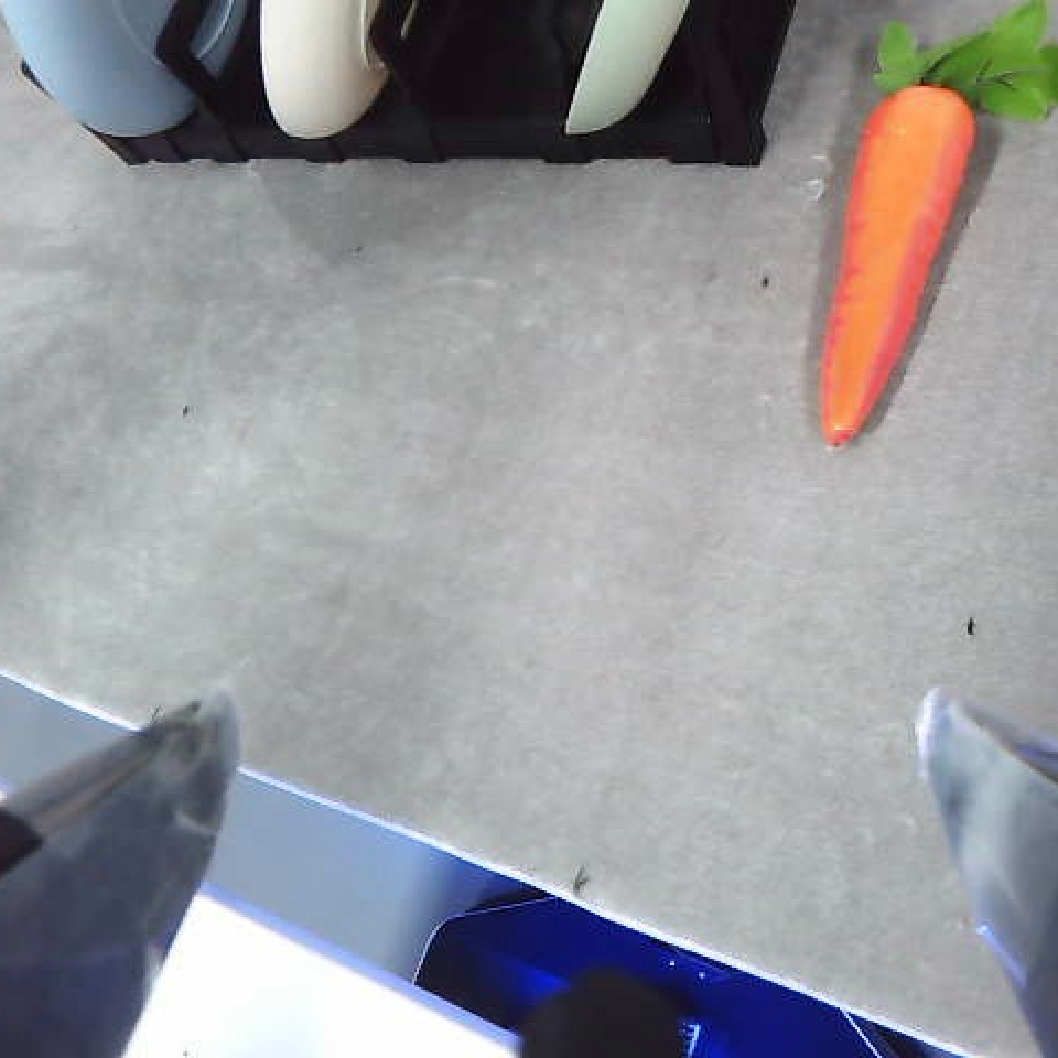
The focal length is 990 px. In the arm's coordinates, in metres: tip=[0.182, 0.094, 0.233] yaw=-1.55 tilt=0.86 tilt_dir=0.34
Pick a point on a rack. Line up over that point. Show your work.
Rack: at (463, 91)
Going straight down, the gripper lands at: (813, 882)
Error right in the picture: about -0.134 m
Error up in the picture: about 0.367 m
Picture right, in the arm's axes = (cos(yaw), sin(yaw)) = (cos(-1.55), sin(-1.55)) = (0.021, -1.000)
Picture up, in the arm's axes = (-sin(yaw), cos(yaw)) = (1.000, 0.021)
Move = error right * picture right + error up * picture up = -0.134 * (0.021, -1.000) + 0.367 * (1.000, 0.021) = (0.364, 0.142) m
Goal = tip + move = (0.182, 0.094) + (0.364, 0.142) = (0.546, 0.236) m
Length of the move = sqrt(0.364^2 + 0.142^2) = 0.391 m
Already lined up (within 0.02 m)? 0.391 >= 0.02, so no
